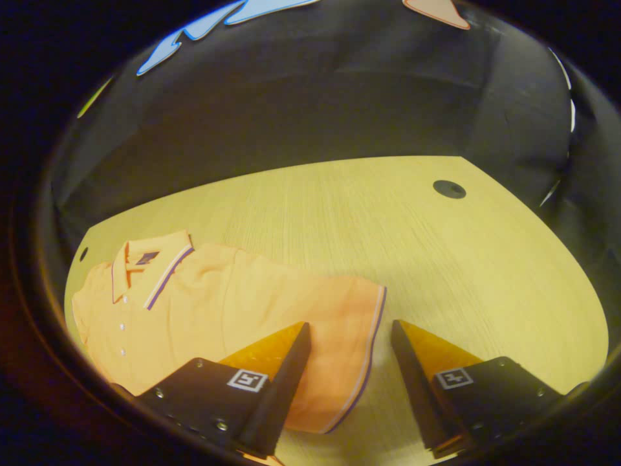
please estimate depth for the point at (276, 323)
Report lengths in metres.

0.141

distance from camera to the point at (364, 179), in metres?

0.282

How much extra distance from the camera does the point at (274, 184) have compared with the point at (244, 280), in metres?

0.127

Measure the straight-line distance from the point at (358, 140) to the point at (399, 99). Report lengths in metres.

0.112

What distance separates the point at (447, 219) from the camera, in metres?

0.195

